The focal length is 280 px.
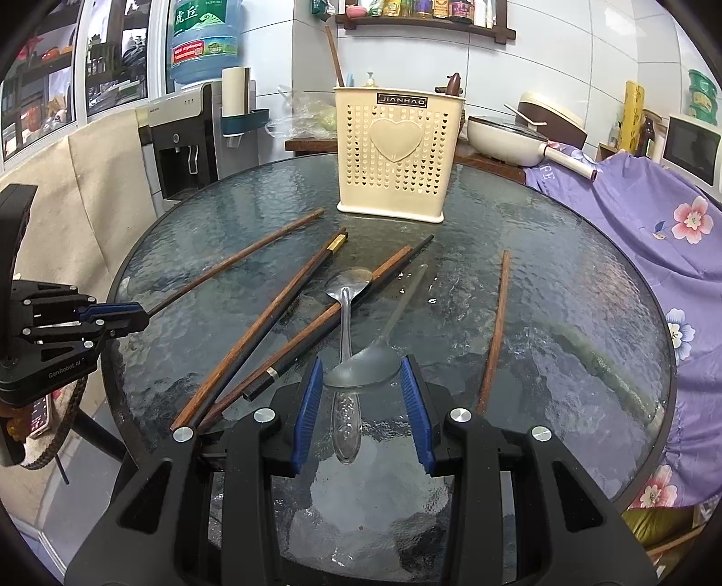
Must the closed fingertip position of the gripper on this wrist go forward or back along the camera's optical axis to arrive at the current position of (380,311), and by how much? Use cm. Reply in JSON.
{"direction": "forward", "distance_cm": 7.5}

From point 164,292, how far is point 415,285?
0.751 feet

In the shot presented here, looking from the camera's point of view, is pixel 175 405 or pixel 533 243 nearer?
pixel 175 405

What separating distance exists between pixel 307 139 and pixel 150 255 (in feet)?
2.48

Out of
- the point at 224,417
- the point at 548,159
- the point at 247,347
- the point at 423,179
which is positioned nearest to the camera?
the point at 224,417

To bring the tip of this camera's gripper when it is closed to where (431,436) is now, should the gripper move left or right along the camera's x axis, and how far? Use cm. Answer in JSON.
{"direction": "right", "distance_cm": 1.9}

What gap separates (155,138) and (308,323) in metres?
1.05

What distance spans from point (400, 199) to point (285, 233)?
0.14 m

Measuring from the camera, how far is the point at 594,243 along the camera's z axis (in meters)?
0.34

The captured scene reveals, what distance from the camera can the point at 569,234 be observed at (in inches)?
13.72

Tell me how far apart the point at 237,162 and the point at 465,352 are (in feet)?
3.27

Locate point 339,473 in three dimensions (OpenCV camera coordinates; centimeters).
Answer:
(-1.0, 8.8, 11.3)

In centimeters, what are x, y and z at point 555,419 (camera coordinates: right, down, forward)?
(12.3, 8.1, 12.9)

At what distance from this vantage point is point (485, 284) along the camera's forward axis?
235 millimetres

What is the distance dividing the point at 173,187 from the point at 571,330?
3.982 ft

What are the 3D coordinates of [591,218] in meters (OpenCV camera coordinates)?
(0.651, -0.205, 0.561)

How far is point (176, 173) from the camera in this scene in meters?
0.82

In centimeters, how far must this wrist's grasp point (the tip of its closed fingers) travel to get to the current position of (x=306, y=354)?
5.4

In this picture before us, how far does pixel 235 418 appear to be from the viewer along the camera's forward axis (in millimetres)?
132

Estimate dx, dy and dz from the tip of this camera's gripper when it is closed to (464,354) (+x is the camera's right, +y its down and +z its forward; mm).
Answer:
(69, 6, 44)

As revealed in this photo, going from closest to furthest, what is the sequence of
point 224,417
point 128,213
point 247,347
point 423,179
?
point 224,417 < point 247,347 < point 423,179 < point 128,213

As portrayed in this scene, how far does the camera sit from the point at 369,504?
10.1 centimetres

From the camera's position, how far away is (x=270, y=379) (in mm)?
148

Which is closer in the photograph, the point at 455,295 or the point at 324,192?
the point at 455,295

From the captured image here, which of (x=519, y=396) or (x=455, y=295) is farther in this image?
(x=455, y=295)

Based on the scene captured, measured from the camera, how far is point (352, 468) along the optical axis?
4.56 inches

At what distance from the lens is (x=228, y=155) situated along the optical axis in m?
0.80
